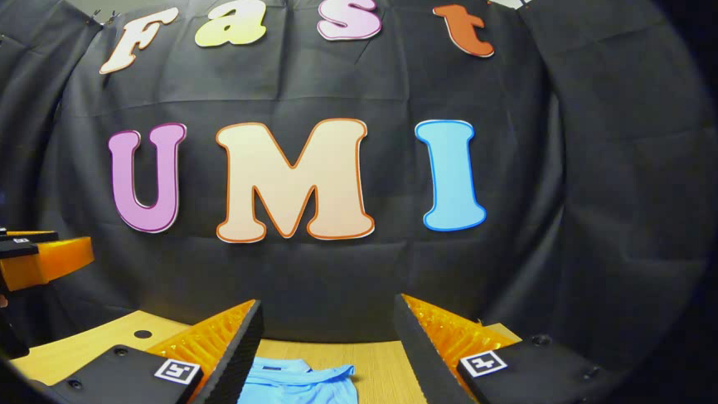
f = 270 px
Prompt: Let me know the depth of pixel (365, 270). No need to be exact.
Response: roughly 23 in

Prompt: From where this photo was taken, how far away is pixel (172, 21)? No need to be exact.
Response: roughly 19 in

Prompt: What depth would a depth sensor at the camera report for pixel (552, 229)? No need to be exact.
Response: roughly 26 in

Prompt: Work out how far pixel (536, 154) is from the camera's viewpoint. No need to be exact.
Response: roughly 26 in

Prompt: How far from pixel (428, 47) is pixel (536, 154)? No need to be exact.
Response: roughly 19 in

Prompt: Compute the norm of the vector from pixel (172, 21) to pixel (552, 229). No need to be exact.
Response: roughly 55 in

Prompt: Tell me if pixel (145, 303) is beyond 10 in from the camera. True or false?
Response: true

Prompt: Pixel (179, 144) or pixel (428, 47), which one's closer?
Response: pixel (179, 144)

